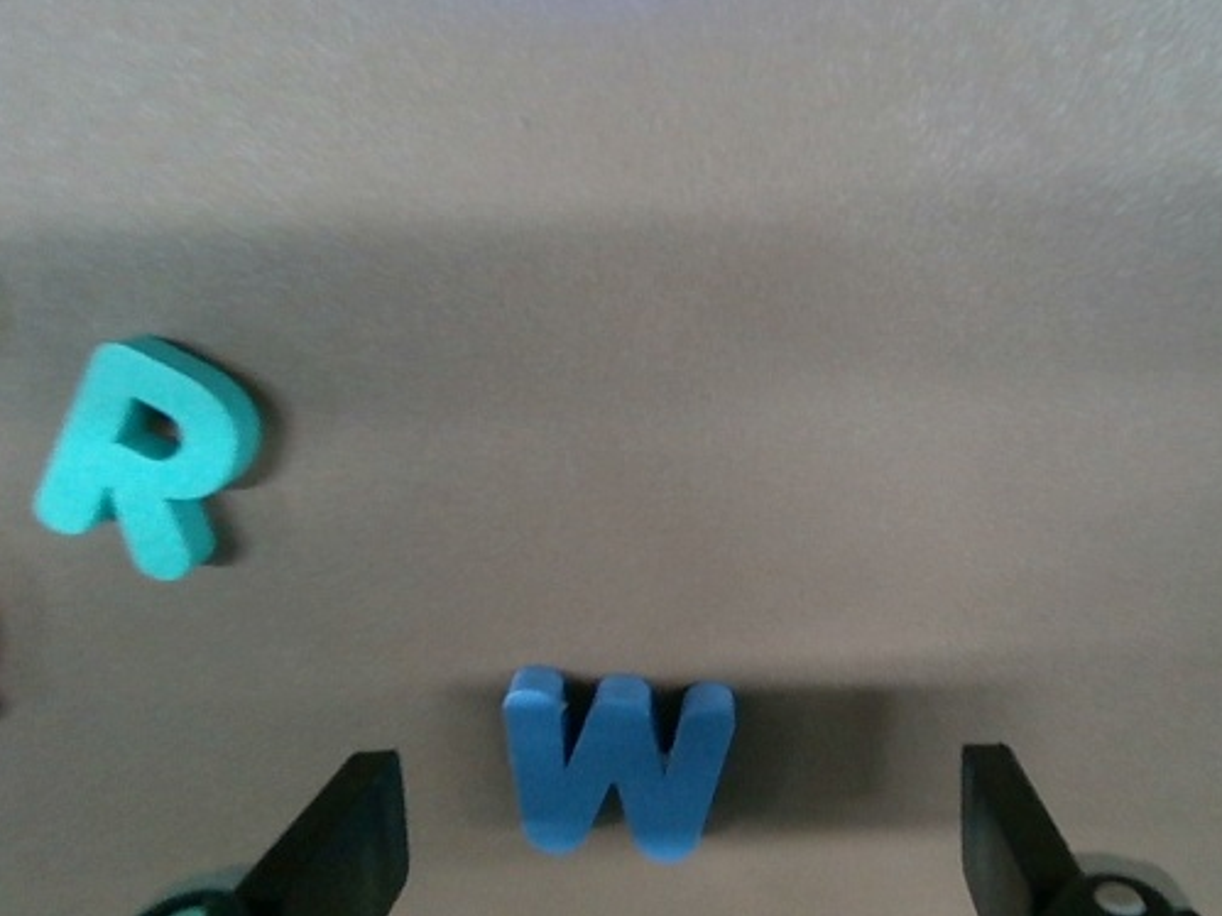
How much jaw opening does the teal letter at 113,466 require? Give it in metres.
0.025
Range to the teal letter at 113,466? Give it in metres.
0.145
